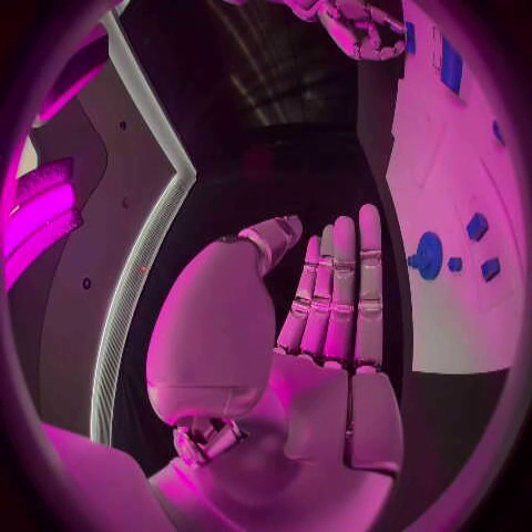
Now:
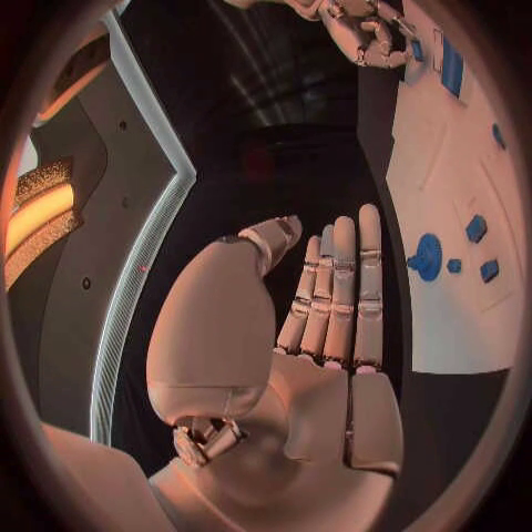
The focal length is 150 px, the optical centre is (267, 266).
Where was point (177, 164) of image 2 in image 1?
[177, 164]
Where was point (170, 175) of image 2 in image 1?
[170, 175]
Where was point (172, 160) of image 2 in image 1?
[172, 160]
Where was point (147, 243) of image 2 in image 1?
[147, 243]
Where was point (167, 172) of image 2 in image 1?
[167, 172]
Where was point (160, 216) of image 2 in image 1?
[160, 216]
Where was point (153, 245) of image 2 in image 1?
[153, 245]
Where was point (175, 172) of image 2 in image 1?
[175, 172]
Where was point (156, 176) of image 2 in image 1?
[156, 176]
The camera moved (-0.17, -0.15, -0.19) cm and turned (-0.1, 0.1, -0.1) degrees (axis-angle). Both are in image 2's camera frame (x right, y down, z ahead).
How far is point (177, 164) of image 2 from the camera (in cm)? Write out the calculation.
In image 1: (177, 164)
Lens distortion: too large to triangulate
Depth: about 142.1 cm
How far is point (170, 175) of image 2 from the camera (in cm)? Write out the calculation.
In image 1: (170, 175)
Lens distortion: too large to triangulate
Depth: about 140.5 cm
